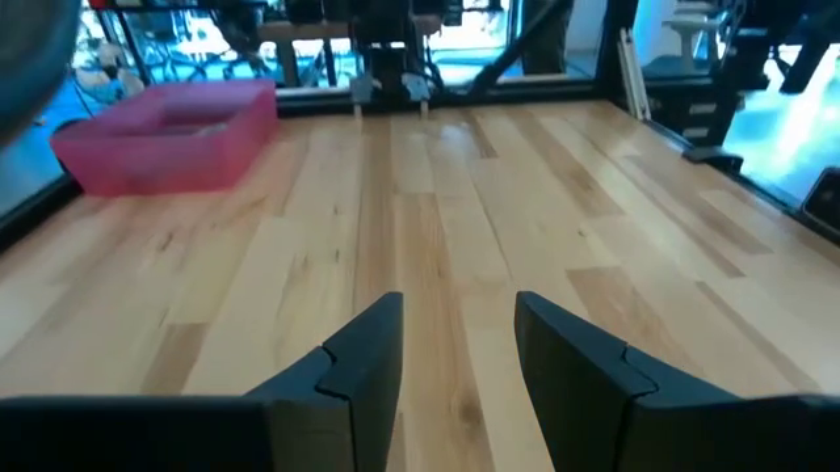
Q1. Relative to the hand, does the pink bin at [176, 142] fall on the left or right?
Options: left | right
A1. left

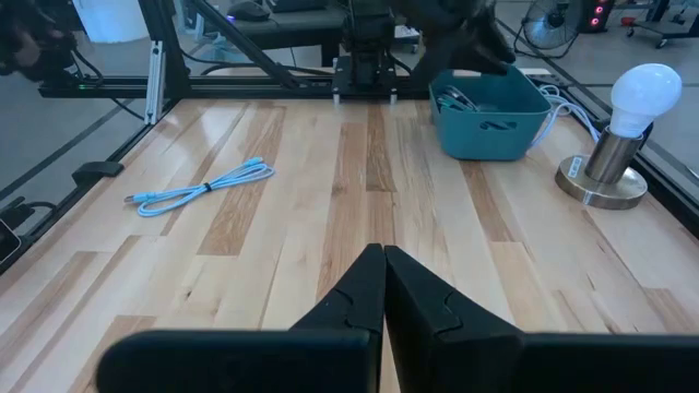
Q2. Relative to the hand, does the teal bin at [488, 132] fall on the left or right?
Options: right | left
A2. right

